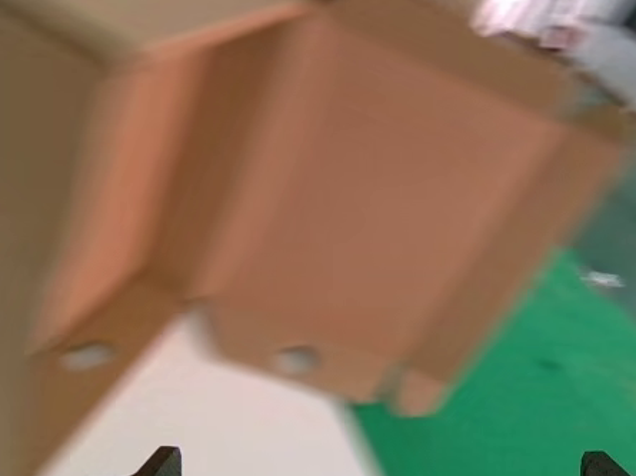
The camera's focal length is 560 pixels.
- How far away does the paper box @ x=388, y=207 sit from the point where this was shot?
a. 18.8 cm
b. 37.9 cm
- b
- Out of the surface at x=622, y=356 and the surface at x=16, y=448, which one is the farther away?
a. the surface at x=16, y=448
b. the surface at x=622, y=356
- b
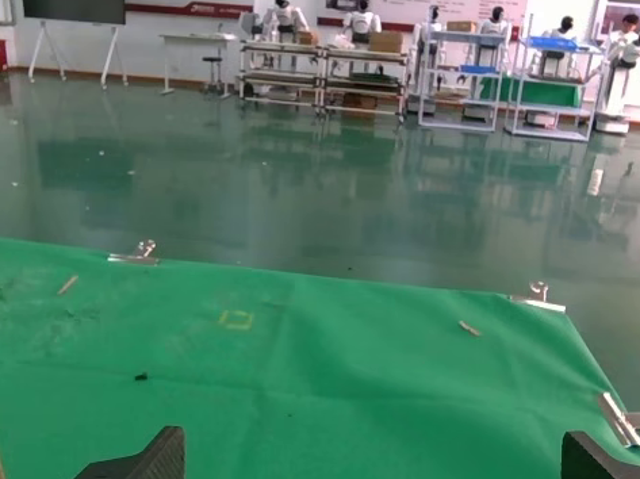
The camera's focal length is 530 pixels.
- How far away does the surface at x=146, y=310 sit from the point where this was shot?
a. 65.0 cm
b. 91.3 cm
c. 32.9 cm
d. 46.2 cm
- a
- Out of the surface at x=525, y=430 and the surface at x=150, y=2, which one is the farther away?
a. the surface at x=525, y=430
b. the surface at x=150, y=2
- b
